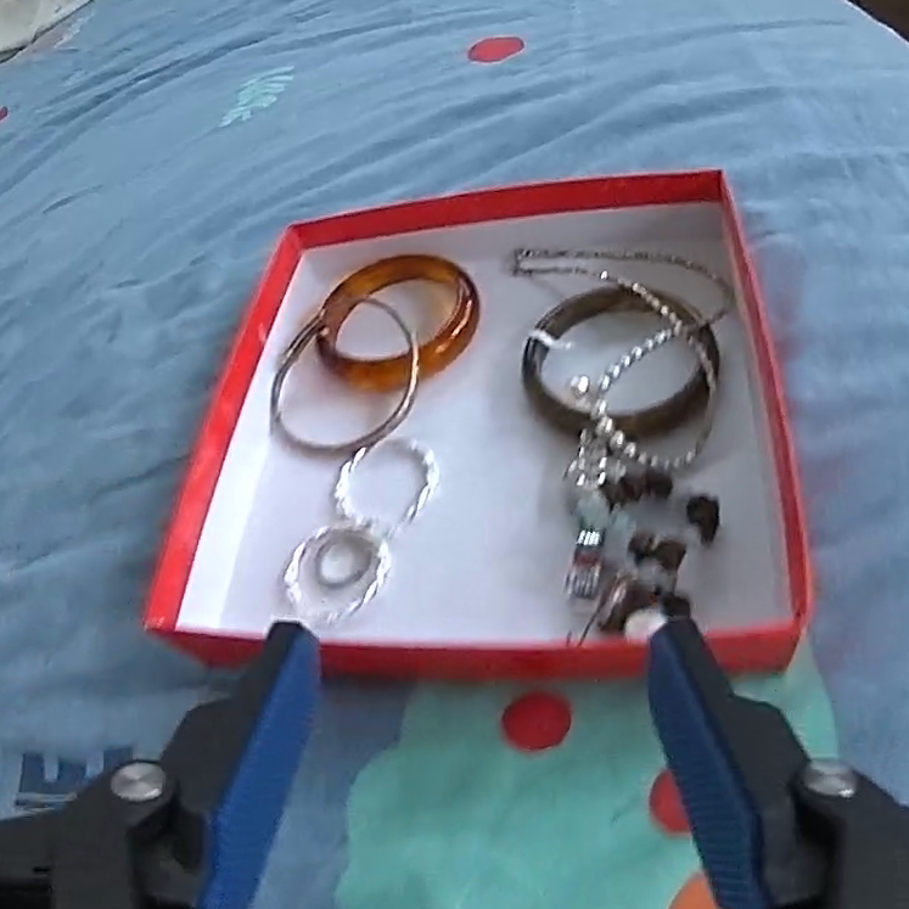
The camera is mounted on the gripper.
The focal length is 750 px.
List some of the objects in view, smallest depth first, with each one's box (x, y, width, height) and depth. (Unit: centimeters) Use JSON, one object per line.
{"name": "red and white box", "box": [145, 170, 669, 509], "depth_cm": 24.5}
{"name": "dark brown bangle", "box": [522, 287, 198, 152], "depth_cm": 26.1}
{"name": "silver chain necklace", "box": [511, 248, 224, 239], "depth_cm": 26.3}
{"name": "amber bangle", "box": [316, 254, 165, 137], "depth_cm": 30.5}

